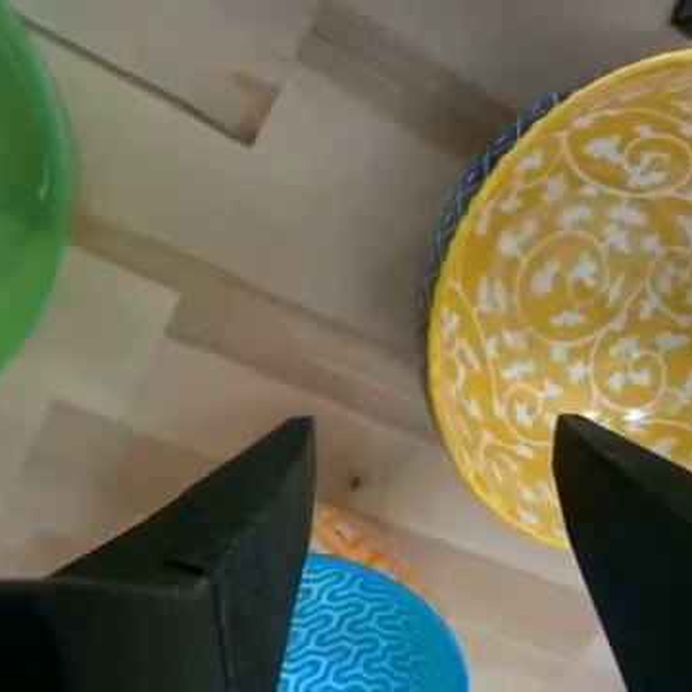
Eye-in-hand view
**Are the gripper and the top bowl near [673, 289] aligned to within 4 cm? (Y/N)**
N

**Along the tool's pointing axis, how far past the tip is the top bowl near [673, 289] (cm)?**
8.7 cm

